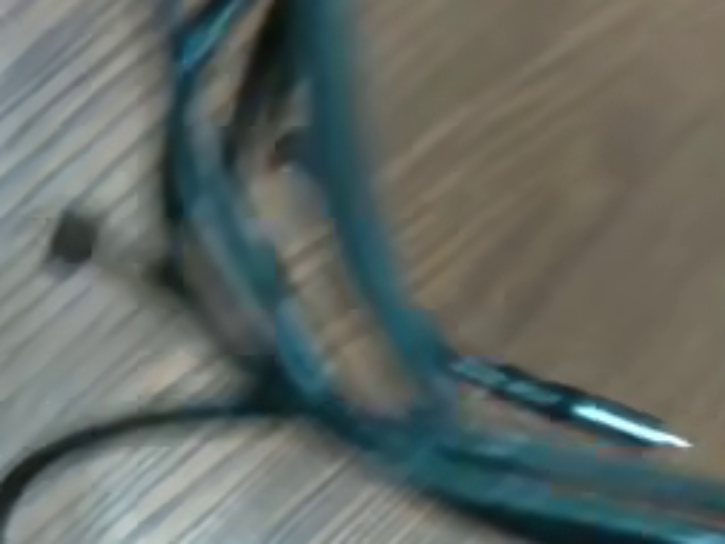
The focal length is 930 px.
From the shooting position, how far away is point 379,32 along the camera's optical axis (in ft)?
1.21

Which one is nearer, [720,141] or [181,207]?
[181,207]

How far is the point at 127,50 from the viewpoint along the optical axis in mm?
320

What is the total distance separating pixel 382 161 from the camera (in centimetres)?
36.1

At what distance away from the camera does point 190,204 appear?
32.3cm

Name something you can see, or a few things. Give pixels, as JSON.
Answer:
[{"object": "cables", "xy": [313, 282]}]

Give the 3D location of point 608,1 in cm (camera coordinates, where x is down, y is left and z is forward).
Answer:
(-12.0, -11.1, 43.0)

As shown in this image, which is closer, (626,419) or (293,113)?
(293,113)

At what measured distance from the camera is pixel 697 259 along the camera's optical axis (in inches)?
17.16

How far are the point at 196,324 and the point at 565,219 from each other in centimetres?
17.1

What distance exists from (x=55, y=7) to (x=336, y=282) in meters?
0.13

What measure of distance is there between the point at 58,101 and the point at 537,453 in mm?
225

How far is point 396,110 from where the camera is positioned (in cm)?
36.8

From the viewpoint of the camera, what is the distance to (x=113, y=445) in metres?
0.30

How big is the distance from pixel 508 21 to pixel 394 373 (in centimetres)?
15.9

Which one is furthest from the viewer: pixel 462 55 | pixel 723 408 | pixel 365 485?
pixel 723 408

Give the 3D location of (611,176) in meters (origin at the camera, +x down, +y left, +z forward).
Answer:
(-0.042, -0.110, 0.417)

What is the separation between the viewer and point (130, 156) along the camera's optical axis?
1.032ft
